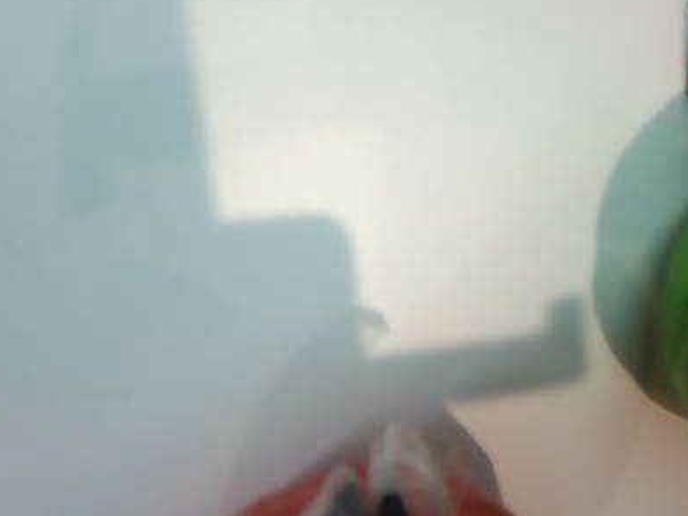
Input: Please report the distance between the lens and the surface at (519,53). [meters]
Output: 0.147
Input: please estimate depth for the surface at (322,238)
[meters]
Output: 0.149
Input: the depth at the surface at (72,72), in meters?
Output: 0.137
